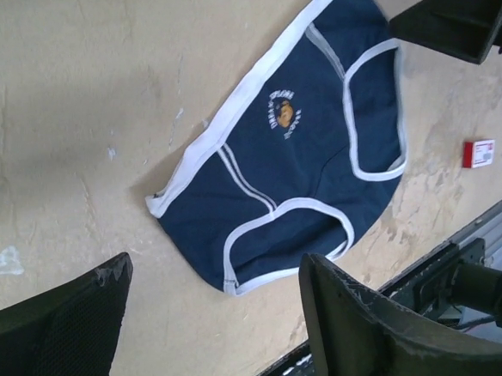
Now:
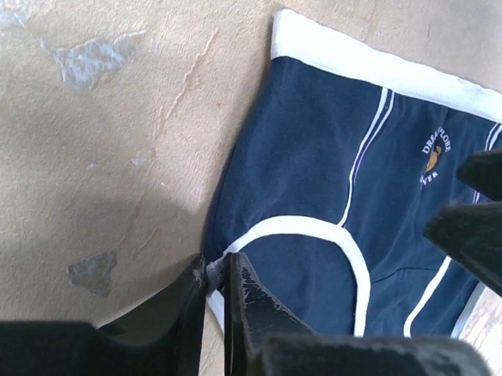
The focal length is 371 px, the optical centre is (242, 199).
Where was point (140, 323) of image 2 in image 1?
on the gripper
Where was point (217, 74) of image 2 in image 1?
[21, 112]
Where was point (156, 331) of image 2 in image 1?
on the gripper
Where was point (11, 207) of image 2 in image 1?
out of view
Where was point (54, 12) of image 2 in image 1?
out of view
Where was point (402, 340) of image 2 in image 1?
on the gripper
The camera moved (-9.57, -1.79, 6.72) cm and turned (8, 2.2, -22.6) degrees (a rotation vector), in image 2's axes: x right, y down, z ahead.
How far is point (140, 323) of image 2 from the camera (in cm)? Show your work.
Same point in image 1: it moves with the camera, so can't triangulate
Depth ~ 7.8 cm
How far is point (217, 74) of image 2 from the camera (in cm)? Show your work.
Same point in image 1: (21, 112)
Lens distortion: small
With the camera's turn undone = (21, 112) rotated by (-8, -2.2, 22.6) degrees = (51, 84)
Shift in x = 51 - 217 = -166 px
Pixels from centre = 51 - 242 = -191 px
Depth = (focal length * move right - pixels from centre * move ahead) / shift = (371 * (-9.57) - (-191) * 6.72) / (-166) = (-3550.47 - (-1283.52)) / (-166) = -2266.95 / (-166) = 13.7 cm
